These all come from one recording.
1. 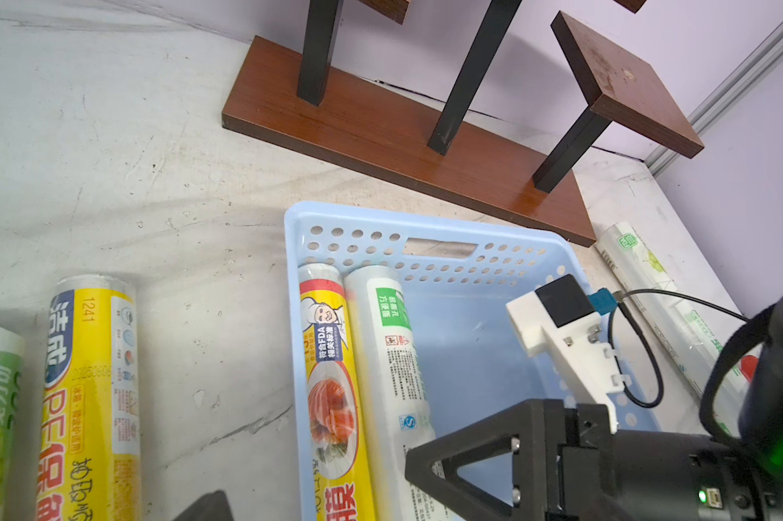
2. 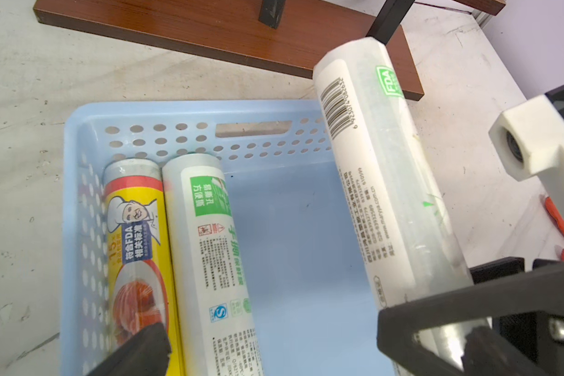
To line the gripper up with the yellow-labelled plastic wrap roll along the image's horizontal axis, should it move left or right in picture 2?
left

